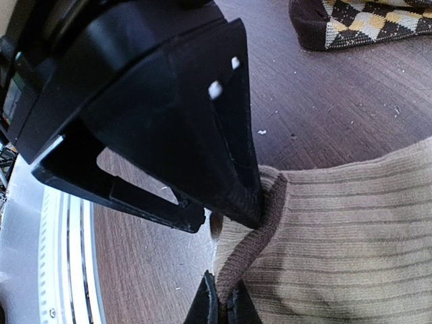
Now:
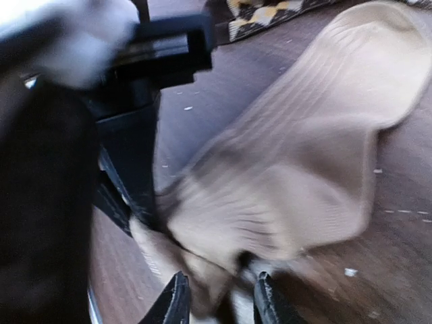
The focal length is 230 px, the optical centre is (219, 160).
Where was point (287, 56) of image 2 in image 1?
[404, 93]
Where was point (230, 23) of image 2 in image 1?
[328, 25]
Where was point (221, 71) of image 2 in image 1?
[313, 89]
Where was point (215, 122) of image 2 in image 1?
[302, 168]
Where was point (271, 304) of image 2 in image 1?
on the gripper
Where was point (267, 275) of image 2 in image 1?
on the gripper
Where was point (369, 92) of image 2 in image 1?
out of view
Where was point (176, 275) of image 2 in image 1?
on the gripper
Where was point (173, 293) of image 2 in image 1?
on the gripper
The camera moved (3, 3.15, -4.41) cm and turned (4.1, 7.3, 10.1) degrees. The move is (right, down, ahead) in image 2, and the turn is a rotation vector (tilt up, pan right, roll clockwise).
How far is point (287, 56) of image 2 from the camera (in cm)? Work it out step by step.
Match in image 1: (404, 93)
Lens distortion: too large to triangulate
Depth by eye ≈ 15.2 cm
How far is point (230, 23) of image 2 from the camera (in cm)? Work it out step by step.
Match in image 1: (328, 25)
Lens distortion: too large to triangulate
Depth by eye ≈ 18.9 cm
